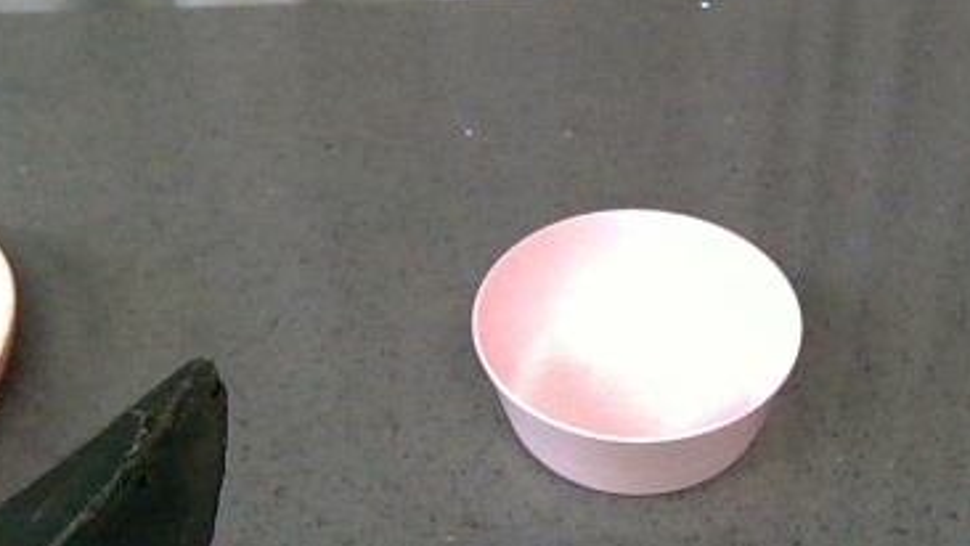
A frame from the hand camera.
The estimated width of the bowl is 117 mm.
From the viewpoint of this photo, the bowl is 430 mm away.
